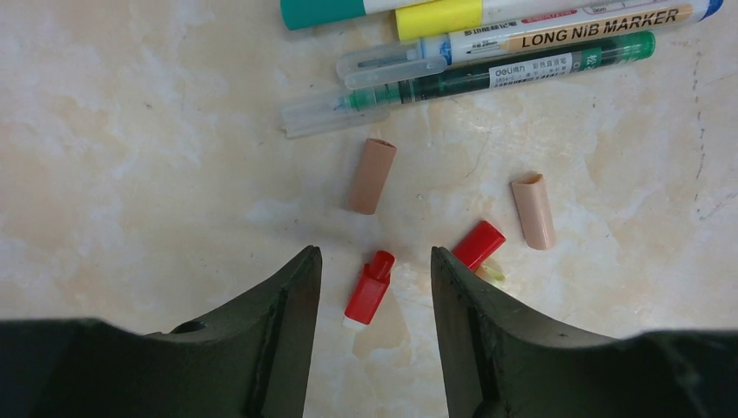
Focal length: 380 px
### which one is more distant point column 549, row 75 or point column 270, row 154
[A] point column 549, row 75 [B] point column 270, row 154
B

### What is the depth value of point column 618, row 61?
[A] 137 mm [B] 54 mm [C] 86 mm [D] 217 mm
A

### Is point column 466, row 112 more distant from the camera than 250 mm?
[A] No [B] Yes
A

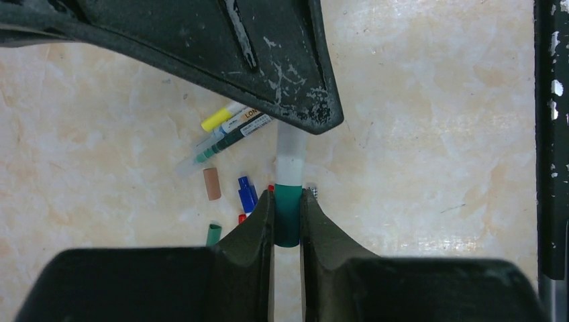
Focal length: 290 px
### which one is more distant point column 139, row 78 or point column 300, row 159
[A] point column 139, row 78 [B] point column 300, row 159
A

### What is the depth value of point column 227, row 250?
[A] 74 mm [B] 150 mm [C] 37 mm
A

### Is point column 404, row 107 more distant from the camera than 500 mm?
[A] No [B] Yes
A

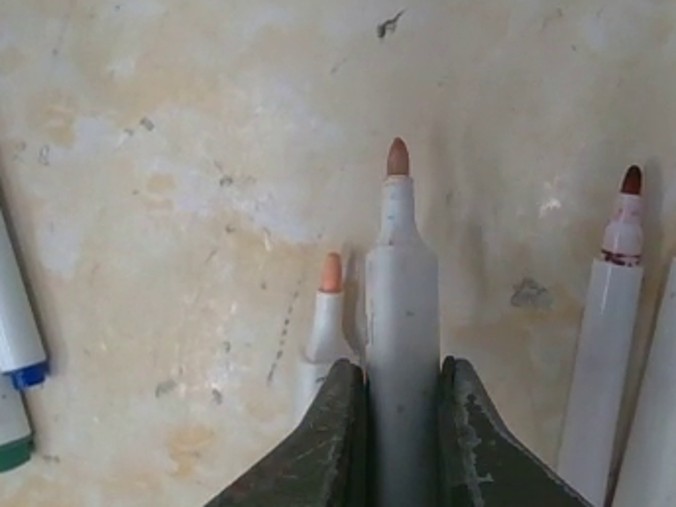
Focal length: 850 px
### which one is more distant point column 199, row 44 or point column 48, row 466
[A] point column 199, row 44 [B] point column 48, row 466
B

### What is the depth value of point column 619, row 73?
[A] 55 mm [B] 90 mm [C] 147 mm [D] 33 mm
C

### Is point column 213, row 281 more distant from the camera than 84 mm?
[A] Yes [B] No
A

